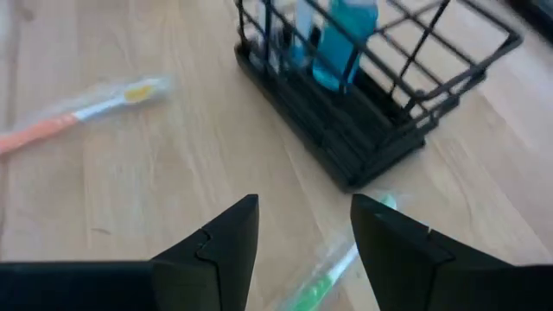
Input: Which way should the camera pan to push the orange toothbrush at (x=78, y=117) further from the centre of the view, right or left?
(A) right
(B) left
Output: A
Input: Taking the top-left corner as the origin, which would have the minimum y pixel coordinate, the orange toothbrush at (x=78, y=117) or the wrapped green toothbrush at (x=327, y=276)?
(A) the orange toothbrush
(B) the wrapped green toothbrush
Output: A
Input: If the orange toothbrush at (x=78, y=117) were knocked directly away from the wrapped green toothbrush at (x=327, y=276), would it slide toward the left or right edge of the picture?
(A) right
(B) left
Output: B
